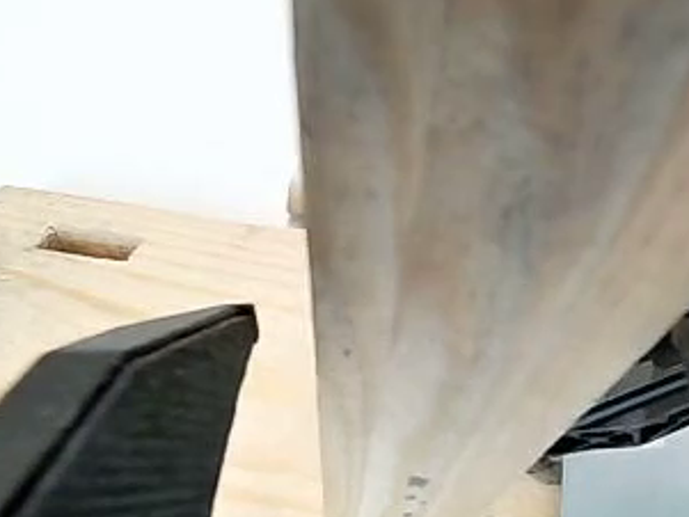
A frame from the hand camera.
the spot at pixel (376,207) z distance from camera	7.6 cm.
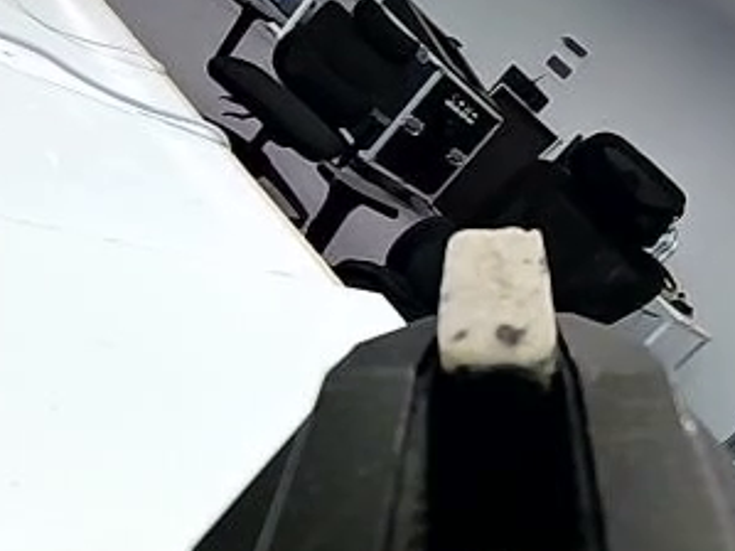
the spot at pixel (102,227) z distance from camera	53.7 cm.
